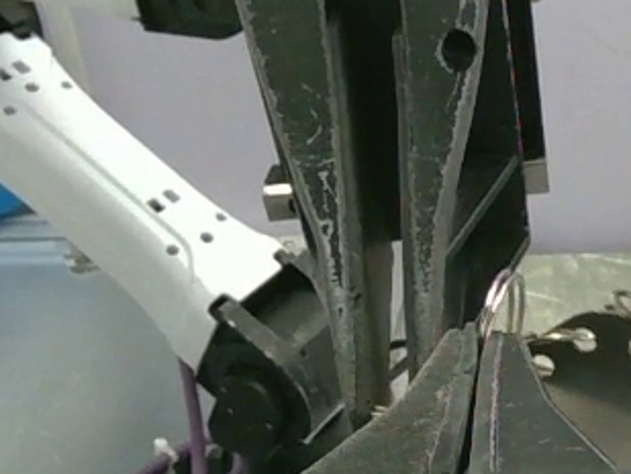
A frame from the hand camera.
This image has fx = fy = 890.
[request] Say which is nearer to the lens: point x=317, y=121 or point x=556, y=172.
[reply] point x=317, y=121
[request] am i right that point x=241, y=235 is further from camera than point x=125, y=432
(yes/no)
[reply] No.
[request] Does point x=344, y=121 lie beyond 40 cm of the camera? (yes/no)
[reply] No.
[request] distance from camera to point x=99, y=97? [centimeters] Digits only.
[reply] 79.0
